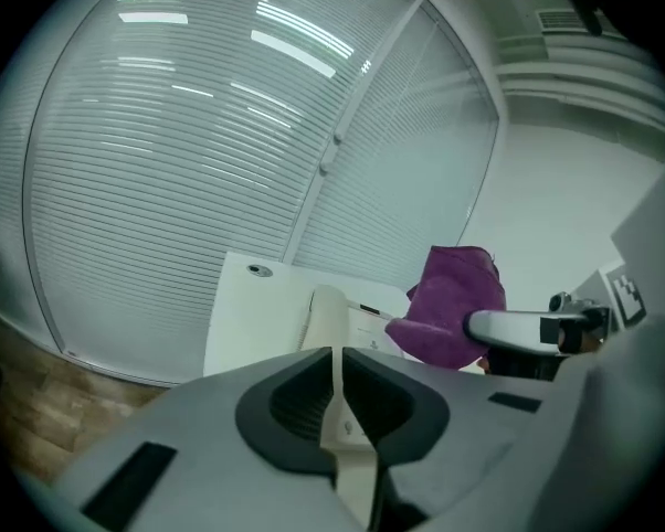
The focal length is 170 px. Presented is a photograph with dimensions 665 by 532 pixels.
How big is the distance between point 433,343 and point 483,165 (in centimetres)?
138.8

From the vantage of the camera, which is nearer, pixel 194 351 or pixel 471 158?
pixel 194 351

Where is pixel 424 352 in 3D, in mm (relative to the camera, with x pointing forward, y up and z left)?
(122, -75, -79)

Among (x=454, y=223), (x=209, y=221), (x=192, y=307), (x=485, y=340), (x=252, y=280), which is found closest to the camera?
(x=485, y=340)

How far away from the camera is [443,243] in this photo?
0.92 meters

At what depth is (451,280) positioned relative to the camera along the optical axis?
0.433ft

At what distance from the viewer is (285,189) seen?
1.525 ft

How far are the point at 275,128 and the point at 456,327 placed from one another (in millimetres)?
568

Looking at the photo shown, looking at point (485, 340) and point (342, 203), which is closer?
point (485, 340)

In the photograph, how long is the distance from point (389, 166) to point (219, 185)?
0.58 m

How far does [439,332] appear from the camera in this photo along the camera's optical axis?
0.395ft

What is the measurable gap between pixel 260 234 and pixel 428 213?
30.51 inches

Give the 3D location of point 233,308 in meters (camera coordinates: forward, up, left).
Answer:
(0.255, -0.071, 0.166)

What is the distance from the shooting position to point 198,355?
56.3 centimetres

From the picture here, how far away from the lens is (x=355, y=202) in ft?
1.90

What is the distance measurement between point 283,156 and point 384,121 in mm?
392

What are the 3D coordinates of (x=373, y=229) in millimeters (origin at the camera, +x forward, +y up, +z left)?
(666, 153, -170)

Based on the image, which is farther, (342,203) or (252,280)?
(342,203)

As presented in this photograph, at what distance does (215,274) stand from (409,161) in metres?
0.84

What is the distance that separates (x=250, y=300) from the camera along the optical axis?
0.30 m

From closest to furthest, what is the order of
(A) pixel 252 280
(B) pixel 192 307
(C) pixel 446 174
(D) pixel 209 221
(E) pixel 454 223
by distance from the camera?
(A) pixel 252 280 < (D) pixel 209 221 < (B) pixel 192 307 < (C) pixel 446 174 < (E) pixel 454 223

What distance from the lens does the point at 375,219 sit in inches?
25.45

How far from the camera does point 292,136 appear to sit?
401 mm
